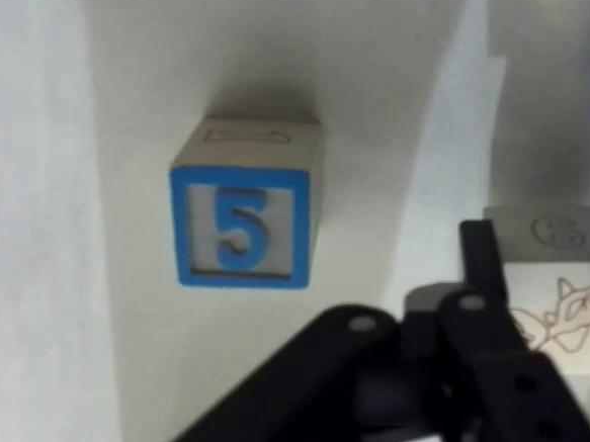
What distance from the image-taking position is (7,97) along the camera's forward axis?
0.19 m

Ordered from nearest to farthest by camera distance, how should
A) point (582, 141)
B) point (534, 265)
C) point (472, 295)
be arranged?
1. point (472, 295)
2. point (534, 265)
3. point (582, 141)

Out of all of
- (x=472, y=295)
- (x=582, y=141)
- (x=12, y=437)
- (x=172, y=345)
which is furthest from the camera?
(x=12, y=437)

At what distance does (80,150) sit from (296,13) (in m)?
0.06

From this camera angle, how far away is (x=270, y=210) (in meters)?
0.16

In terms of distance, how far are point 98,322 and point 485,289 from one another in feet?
0.40

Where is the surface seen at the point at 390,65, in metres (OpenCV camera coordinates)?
(0.022, -0.037, 0.173)

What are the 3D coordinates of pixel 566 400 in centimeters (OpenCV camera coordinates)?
(3.4, 2.3, 9.1)

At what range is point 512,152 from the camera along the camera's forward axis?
17.9cm

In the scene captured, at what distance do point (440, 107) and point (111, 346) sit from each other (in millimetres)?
113

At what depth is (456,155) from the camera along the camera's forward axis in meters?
0.18

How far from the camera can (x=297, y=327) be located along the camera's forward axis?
0.21 meters

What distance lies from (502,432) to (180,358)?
0.472 feet

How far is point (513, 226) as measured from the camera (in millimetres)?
167

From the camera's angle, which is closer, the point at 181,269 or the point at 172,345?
the point at 181,269

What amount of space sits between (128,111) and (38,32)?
0.03m

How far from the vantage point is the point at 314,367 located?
0.360ft

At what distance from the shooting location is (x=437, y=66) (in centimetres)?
17.1

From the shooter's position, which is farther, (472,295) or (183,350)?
(183,350)

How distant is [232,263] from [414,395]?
0.198 feet

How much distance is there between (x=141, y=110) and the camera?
7.31 inches

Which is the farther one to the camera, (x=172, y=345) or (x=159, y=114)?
(x=172, y=345)

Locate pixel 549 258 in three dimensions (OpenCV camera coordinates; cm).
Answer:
(5.4, 0.8, 15.3)
